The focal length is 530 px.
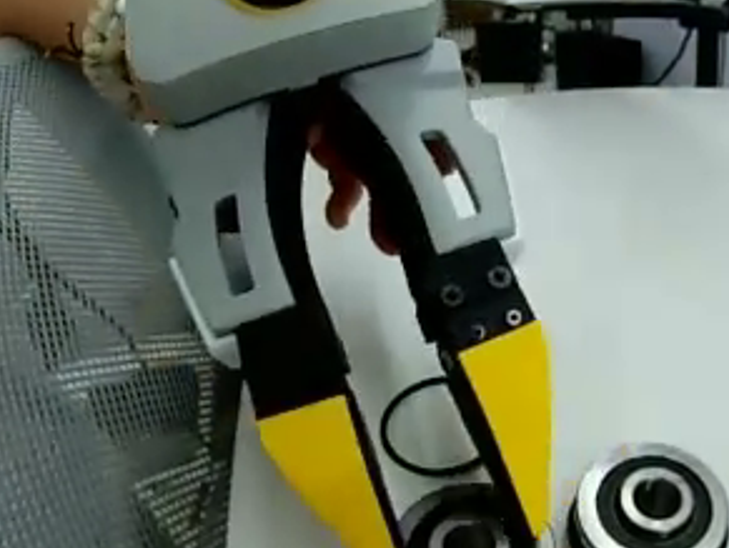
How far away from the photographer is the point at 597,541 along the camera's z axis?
10.6 centimetres

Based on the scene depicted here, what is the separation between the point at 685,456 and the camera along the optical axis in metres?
0.12

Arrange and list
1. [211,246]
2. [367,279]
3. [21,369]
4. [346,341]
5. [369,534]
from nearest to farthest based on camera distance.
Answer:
[369,534]
[211,246]
[21,369]
[346,341]
[367,279]

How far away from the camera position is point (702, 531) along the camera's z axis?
0.10 meters

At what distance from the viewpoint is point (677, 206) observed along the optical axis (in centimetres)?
25.8

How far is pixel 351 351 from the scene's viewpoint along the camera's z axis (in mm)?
214

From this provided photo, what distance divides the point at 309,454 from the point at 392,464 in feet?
0.20

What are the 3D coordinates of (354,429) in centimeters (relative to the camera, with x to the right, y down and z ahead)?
(-0.3, 3.3, 11.0)

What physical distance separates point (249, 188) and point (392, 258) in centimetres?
14.5

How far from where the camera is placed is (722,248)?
0.718ft

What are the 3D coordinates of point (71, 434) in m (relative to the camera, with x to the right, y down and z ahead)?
(-0.107, 0.051, 0.163)

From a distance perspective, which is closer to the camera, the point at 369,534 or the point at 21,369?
the point at 369,534

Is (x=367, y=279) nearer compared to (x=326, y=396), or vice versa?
(x=326, y=396)

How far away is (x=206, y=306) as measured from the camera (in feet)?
0.41

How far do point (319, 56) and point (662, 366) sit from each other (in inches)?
6.06

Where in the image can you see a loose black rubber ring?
[392, 431]

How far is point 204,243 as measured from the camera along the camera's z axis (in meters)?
0.13
